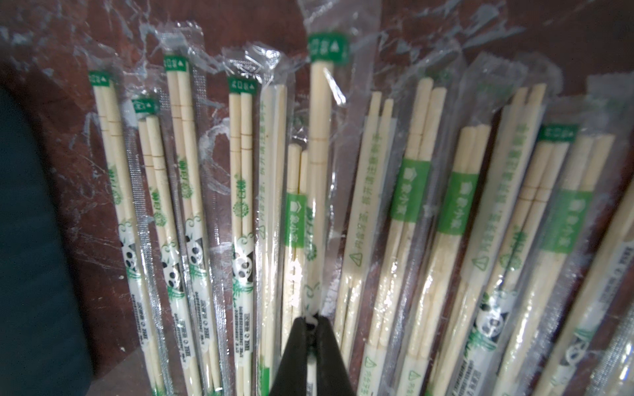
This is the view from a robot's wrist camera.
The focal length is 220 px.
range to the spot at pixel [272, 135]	4 inches
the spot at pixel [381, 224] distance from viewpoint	4 inches
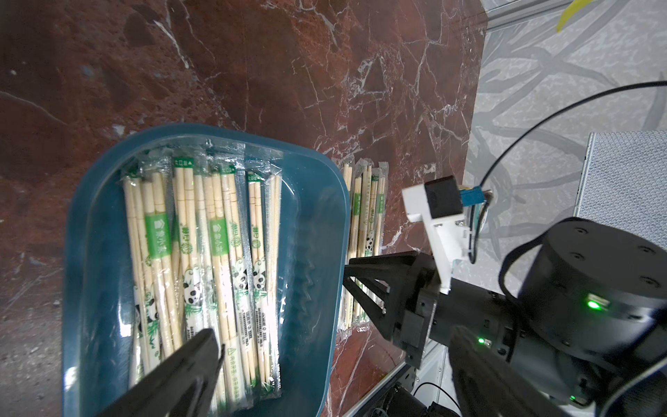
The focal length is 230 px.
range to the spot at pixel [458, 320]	8 inches
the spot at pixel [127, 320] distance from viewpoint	6 inches
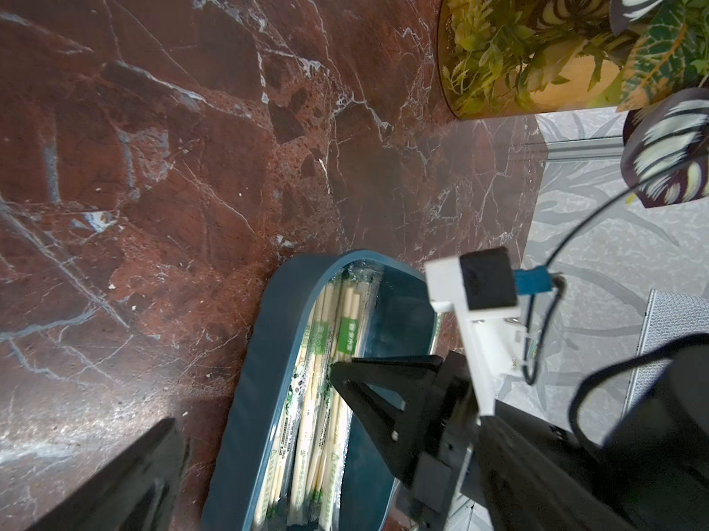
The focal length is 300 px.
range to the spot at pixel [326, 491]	11 inches
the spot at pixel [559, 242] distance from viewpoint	28 inches
